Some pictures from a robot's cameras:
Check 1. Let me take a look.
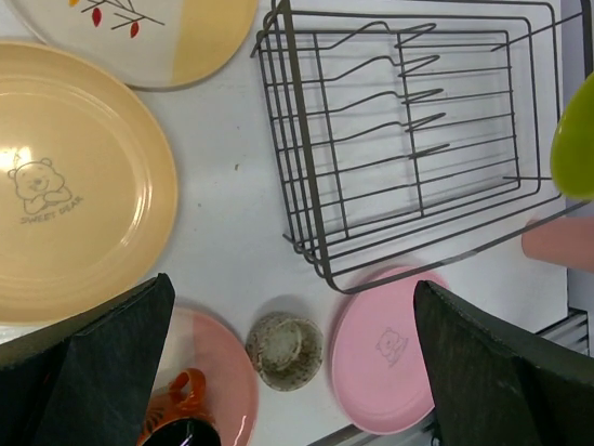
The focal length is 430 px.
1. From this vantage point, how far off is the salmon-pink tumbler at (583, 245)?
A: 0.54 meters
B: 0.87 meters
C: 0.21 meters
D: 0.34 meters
A
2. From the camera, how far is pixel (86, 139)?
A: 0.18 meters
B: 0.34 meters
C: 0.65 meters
B
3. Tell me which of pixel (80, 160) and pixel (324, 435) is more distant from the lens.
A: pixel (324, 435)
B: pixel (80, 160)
A
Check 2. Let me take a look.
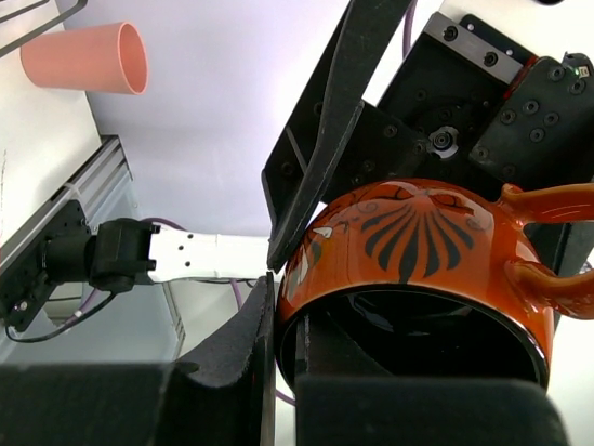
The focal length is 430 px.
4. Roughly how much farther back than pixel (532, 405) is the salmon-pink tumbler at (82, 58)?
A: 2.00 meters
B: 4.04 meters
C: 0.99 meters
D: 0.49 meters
D
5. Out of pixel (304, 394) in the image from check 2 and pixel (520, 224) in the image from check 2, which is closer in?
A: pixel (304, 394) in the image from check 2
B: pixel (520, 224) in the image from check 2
A
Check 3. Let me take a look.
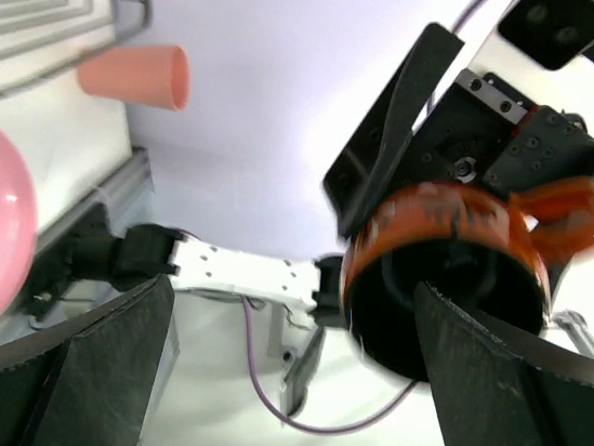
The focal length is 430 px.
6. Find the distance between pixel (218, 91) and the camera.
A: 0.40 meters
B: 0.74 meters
B
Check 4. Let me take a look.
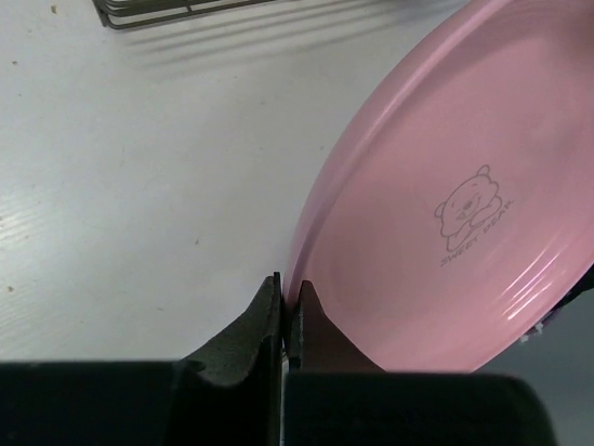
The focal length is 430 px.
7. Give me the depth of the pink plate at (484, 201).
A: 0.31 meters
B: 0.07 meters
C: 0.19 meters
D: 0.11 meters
C
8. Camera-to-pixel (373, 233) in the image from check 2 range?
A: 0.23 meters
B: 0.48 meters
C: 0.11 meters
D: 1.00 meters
C
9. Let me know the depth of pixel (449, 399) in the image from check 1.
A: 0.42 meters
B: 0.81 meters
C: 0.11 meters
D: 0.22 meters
C
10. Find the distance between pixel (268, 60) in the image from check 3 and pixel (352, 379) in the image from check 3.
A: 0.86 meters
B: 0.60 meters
A
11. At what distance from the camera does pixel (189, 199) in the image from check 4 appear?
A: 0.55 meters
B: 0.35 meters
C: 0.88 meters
B
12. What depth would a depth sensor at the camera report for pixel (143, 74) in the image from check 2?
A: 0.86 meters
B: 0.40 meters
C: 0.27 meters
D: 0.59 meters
D
